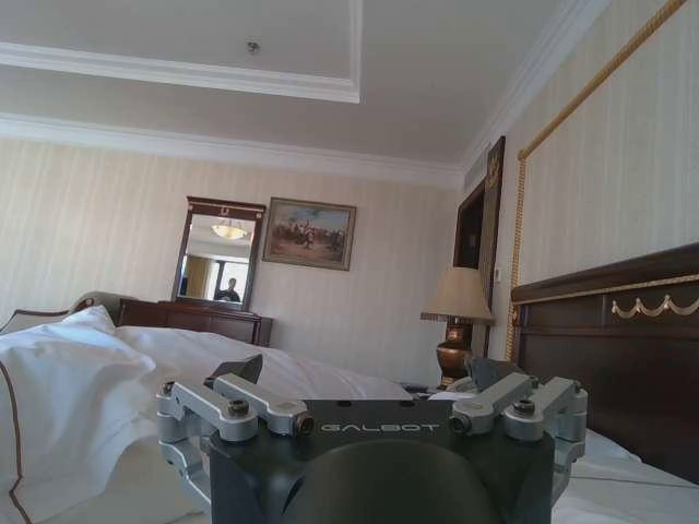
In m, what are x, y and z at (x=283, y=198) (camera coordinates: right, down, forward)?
(-0.564, -0.614, 3.957)

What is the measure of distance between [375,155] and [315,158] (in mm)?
563

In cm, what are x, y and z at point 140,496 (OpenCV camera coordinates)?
(-28.8, 32.7, 59.7)

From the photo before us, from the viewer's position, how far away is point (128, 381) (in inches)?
24.77

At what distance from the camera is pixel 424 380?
12.144ft

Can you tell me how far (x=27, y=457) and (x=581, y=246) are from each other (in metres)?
1.717

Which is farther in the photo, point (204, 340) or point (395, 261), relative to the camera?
point (395, 261)

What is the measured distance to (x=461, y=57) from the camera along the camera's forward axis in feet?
7.993

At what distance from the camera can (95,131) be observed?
13.330 ft

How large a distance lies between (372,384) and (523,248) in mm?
1343

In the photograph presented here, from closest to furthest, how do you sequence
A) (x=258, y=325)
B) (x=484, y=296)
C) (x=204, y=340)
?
1. (x=204, y=340)
2. (x=484, y=296)
3. (x=258, y=325)

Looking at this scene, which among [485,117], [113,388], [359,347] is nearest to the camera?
[113,388]

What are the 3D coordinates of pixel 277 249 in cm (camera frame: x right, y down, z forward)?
(-60.5, -13.7, 389.6)

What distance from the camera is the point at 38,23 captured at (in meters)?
2.808

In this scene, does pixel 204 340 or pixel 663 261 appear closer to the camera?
pixel 204 340

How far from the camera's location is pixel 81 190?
4020mm

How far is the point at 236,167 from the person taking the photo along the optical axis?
4025 mm

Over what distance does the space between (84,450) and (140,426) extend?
0.071 metres

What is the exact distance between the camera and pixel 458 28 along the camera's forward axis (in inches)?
87.39

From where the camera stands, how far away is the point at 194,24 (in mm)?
2613

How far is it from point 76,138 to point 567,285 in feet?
14.503

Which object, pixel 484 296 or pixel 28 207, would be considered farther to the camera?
pixel 28 207

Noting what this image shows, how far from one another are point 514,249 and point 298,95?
6.071ft
